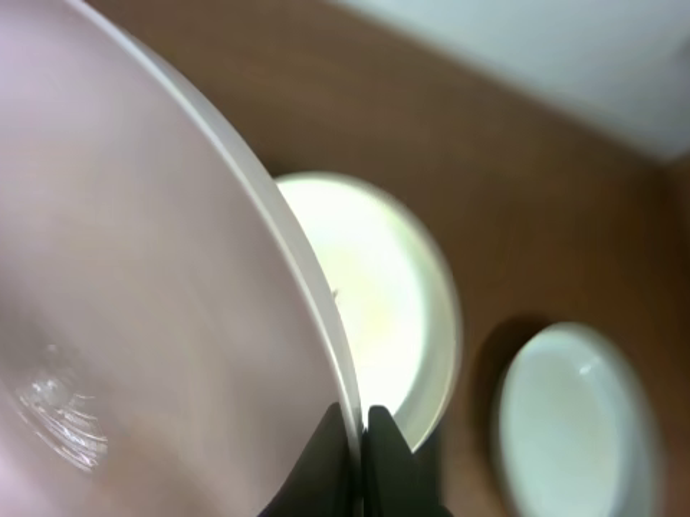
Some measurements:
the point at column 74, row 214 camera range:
11.8 centimetres
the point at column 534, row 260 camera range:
45.8 centimetres
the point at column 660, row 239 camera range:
61.1 centimetres
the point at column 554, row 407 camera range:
39.1 centimetres
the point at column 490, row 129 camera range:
50.4 centimetres
